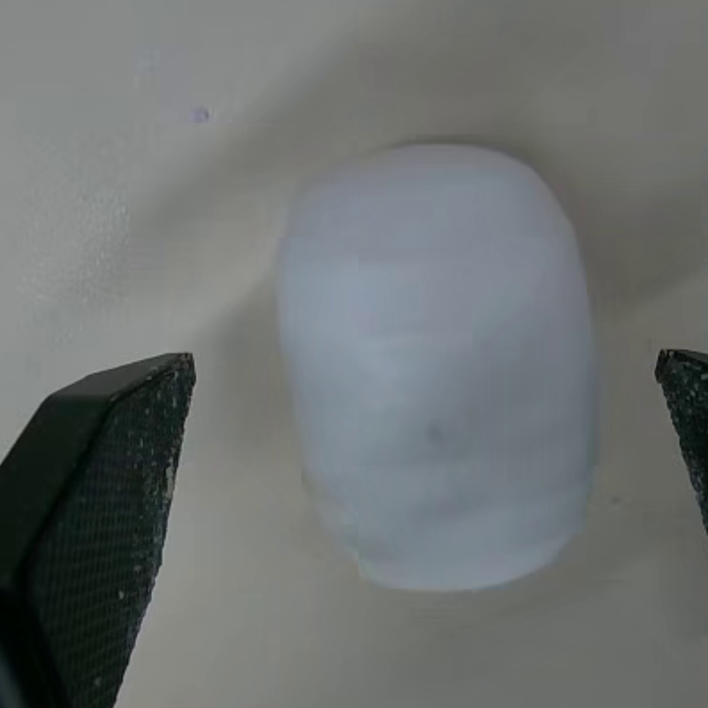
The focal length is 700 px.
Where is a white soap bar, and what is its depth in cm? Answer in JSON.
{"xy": [437, 348], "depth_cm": 8.0}
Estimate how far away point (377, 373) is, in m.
0.08
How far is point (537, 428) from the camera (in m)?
0.08
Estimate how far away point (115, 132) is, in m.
0.11
